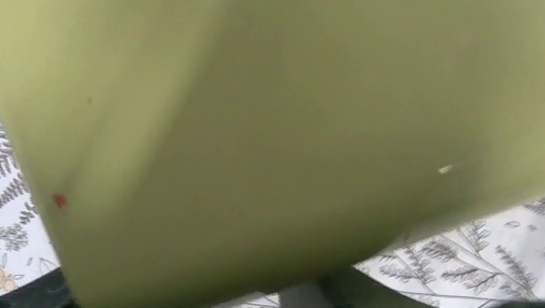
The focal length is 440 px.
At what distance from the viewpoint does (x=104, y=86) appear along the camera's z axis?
0.077 meters

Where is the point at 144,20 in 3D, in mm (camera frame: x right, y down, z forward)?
(-24, -25, 80)

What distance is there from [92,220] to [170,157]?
0.018m

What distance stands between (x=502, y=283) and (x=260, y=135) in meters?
0.205

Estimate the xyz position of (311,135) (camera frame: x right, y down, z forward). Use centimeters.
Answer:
(0.7, -0.3, 8.3)

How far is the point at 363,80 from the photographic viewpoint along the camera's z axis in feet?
0.281

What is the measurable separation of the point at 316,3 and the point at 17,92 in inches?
2.29

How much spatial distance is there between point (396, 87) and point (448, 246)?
0.178 m

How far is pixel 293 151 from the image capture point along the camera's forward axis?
0.083 m

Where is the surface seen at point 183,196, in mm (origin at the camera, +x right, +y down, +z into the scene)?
(-16, 8, 78)

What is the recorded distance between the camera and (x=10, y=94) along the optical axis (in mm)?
74

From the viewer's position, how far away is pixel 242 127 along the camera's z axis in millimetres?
81

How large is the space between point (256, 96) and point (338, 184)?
2.3cm

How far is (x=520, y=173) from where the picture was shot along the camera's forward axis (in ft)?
0.291

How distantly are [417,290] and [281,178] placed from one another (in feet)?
0.606

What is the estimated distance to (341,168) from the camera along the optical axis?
8.4 cm

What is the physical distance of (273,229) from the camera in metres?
0.081

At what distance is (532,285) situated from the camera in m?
0.233
